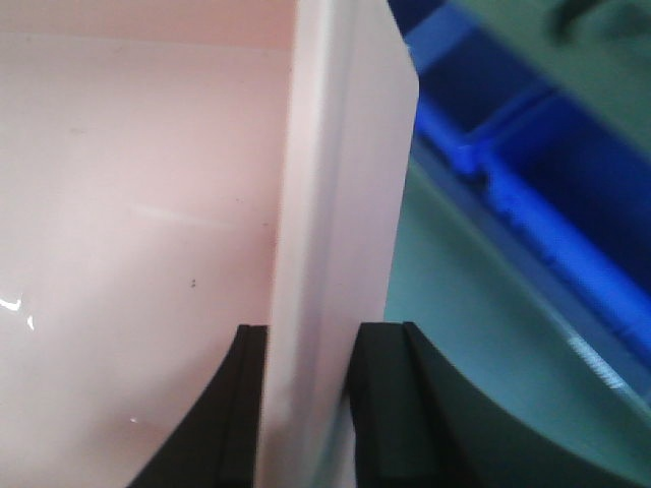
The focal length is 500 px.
Q: Camera-to-surface at (x=143, y=323) range? A rough figure will do.
A: 0.19 meters.
Q: I need to know which is nearer the camera, the surface at (x=265, y=395) or the surface at (x=183, y=218).
A: The surface at (x=265, y=395).
Q: Checking: how far is the surface at (x=317, y=17) from my camera right now? A rough figure will do.
A: 0.08 meters.
Q: Tell me which of the surface at (x=289, y=194) and the surface at (x=96, y=39) sits nearer to the lens.
A: The surface at (x=289, y=194).
Q: Depth reading at the surface at (x=24, y=90)? A rough figure will do.
A: 0.20 meters.
Q: Not the pixel distance, the real one: how far is the surface at (x=24, y=90) from the surface at (x=143, y=323)? A rough figure will do.
A: 0.10 meters.
